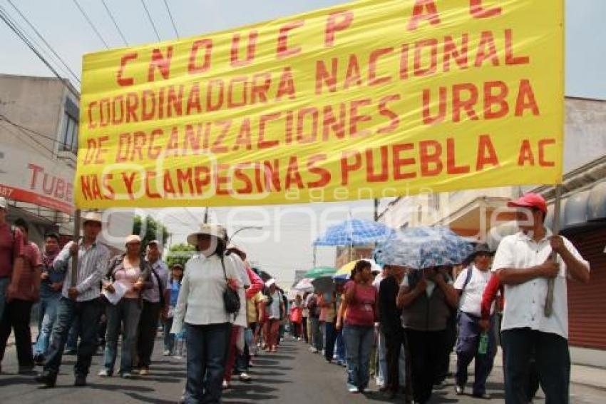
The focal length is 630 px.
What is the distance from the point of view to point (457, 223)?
83.4 ft

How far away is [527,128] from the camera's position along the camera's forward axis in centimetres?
466

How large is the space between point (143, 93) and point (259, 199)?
1.79 metres

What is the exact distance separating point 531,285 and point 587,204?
1075cm

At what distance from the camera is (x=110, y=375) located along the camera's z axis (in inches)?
325

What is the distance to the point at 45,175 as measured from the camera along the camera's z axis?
2383 cm

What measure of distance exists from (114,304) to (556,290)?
5874mm

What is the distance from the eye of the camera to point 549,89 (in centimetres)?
465

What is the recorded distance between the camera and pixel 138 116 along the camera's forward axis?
6.26m

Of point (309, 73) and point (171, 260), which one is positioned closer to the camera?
point (309, 73)

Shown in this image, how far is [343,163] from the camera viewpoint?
5203 millimetres

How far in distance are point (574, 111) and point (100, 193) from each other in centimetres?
2104

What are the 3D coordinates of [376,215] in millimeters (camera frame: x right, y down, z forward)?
(3328, 595, 28297)

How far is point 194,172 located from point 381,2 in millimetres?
2246

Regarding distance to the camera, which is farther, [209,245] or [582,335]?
[582,335]

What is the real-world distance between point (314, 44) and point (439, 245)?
2409mm

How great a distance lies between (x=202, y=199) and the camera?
5703 mm

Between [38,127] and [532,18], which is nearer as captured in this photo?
[532,18]

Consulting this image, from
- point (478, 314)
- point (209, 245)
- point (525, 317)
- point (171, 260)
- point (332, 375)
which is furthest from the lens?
point (171, 260)

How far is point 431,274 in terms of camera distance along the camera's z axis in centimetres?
627

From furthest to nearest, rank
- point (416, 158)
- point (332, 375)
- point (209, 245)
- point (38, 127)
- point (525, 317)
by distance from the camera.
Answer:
point (38, 127), point (332, 375), point (209, 245), point (416, 158), point (525, 317)

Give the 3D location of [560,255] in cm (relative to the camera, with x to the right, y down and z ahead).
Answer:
(167, 35, 407)

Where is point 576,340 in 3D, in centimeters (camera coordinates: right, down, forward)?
(725, 366, 1664)
